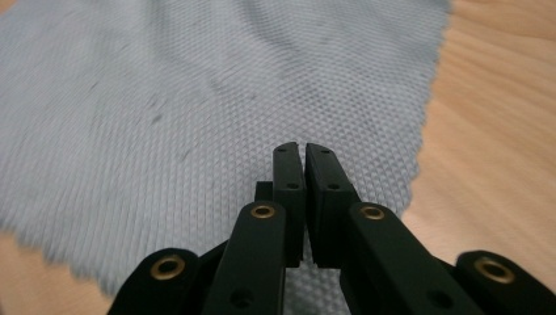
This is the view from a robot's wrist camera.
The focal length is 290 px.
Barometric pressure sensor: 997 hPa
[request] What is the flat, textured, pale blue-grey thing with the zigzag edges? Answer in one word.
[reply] Cloth
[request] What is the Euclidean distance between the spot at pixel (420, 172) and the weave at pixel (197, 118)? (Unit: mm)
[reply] 91 mm
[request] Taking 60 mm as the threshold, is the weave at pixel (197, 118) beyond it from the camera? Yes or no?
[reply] yes
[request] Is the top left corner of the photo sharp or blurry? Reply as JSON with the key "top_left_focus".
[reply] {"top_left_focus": "blurry"}
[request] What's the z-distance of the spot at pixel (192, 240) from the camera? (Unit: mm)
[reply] 91 mm
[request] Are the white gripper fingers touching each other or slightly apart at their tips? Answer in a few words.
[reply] The fingers are black, nearly touching.
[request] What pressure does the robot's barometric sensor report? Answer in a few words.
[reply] 997 hPa
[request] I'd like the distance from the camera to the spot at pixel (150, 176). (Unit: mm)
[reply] 101 mm
